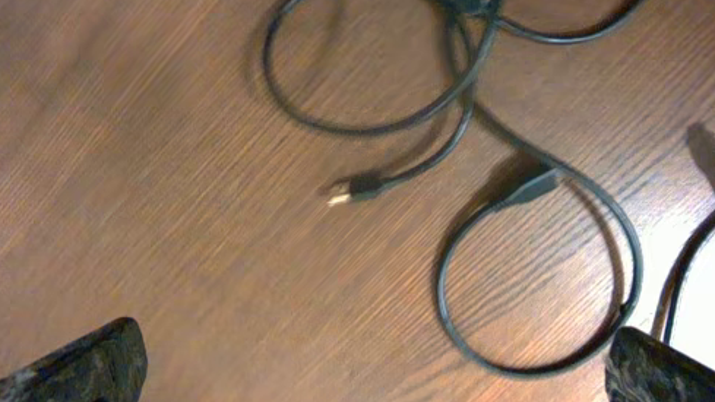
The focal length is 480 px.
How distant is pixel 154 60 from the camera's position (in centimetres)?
30.7

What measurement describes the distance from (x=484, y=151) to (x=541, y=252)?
7.4 cm

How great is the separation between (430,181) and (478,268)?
6.4cm

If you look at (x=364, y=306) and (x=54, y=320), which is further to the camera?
(x=54, y=320)

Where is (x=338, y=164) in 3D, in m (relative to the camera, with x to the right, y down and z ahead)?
(-0.012, -0.024, 0.304)

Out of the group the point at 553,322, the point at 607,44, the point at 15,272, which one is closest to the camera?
the point at 607,44

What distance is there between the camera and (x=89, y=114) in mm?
316

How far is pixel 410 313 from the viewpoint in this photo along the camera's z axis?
0.312 meters

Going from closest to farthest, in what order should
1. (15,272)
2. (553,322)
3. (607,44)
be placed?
(607,44) < (553,322) < (15,272)

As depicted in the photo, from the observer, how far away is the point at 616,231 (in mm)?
292

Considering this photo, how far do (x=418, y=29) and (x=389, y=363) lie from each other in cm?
21.6

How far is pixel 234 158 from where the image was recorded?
310mm

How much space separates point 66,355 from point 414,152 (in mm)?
241

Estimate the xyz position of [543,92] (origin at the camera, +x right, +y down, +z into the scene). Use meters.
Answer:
(0.115, -0.067, 0.285)

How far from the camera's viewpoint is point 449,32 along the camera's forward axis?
11.25 inches

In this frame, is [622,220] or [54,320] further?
[54,320]

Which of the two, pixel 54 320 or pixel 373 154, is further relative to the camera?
pixel 54 320

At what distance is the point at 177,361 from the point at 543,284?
250mm

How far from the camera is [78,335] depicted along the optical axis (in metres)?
0.338

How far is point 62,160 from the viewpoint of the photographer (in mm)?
322

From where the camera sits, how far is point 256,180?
311 millimetres

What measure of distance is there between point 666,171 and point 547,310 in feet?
0.374

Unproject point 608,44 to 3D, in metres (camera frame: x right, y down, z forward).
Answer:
(0.153, -0.095, 0.277)
